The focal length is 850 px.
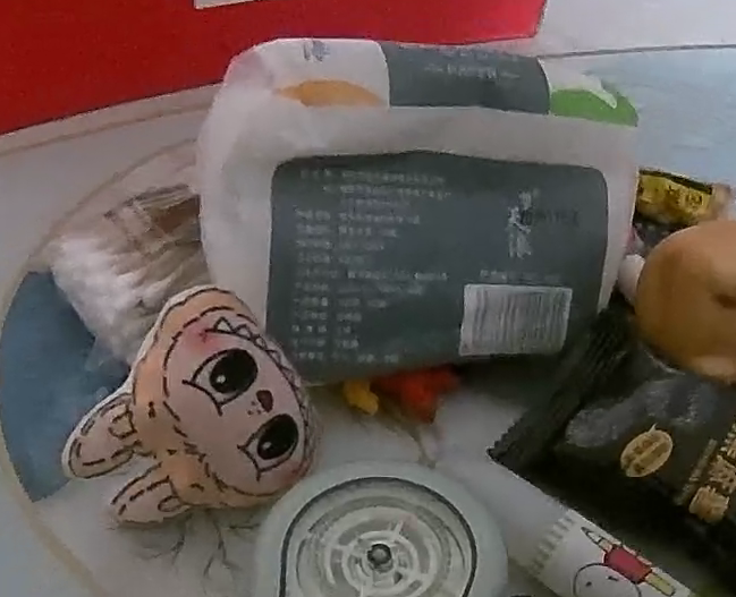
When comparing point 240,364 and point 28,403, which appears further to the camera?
point 28,403

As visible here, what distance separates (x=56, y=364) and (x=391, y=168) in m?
0.111

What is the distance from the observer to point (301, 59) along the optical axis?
0.186 meters

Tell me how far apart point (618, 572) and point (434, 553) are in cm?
5.3

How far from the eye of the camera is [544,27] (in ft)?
1.416

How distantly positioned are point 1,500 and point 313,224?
104 millimetres

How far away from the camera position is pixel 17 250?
0.889ft

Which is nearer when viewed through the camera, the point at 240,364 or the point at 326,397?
the point at 240,364

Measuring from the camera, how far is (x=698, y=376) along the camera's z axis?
21.1 centimetres

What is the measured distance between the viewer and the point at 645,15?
46.6 centimetres

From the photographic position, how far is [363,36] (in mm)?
376

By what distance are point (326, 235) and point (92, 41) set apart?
0.181 m

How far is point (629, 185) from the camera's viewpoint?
228mm

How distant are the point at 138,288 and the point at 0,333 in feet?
0.179

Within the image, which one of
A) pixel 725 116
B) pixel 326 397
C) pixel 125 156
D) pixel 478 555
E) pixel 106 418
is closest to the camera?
pixel 478 555

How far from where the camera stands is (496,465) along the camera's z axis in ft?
0.662

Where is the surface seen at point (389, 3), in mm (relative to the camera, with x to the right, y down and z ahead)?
(10, -135, 370)

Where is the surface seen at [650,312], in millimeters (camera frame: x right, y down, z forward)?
(76, 2, 222)

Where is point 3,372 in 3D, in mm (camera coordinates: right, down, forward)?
(-105, 19, 230)

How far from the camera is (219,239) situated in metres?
0.198

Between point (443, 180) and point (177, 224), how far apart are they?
0.267ft

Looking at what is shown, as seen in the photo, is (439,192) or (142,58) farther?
(142,58)

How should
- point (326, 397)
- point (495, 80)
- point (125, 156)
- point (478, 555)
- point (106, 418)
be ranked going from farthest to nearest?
point (125, 156)
point (326, 397)
point (495, 80)
point (106, 418)
point (478, 555)
